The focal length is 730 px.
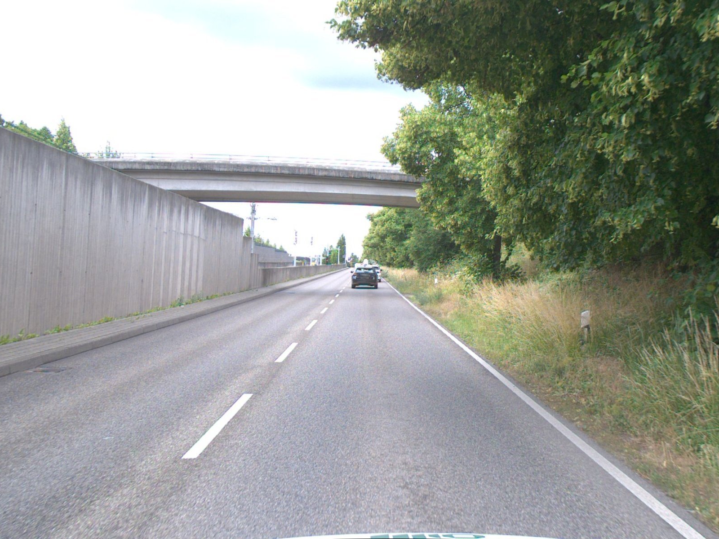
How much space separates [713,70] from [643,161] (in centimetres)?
147

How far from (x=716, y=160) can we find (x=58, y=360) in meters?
9.76

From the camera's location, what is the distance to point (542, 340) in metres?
11.3

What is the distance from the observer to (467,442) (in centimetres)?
643

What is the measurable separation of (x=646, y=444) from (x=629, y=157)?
2.53 meters

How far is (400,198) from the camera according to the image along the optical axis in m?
38.9

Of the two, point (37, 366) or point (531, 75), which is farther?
point (37, 366)

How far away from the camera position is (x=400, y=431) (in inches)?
273

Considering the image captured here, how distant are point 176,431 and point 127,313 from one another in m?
12.1

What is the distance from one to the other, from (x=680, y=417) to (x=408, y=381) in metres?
4.08

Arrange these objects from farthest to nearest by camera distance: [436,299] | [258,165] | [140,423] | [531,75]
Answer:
[258,165] → [436,299] → [531,75] → [140,423]

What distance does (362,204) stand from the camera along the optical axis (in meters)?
42.0

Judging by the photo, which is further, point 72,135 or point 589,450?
point 72,135

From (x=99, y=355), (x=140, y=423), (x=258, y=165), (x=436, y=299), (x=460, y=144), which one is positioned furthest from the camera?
(x=258, y=165)

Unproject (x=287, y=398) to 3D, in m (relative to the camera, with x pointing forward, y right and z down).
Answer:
(8.59, -0.84, 1.45)

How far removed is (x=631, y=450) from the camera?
245 inches

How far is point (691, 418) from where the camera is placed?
21.5ft

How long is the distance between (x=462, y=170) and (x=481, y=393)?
527 inches

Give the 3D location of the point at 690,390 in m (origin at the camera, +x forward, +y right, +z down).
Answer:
(6.61, 3.07, 1.07)

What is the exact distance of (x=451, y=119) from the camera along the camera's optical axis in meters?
23.2

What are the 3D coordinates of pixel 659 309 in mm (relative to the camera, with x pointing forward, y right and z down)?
(11011, 4635, 593)

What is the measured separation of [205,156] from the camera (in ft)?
126
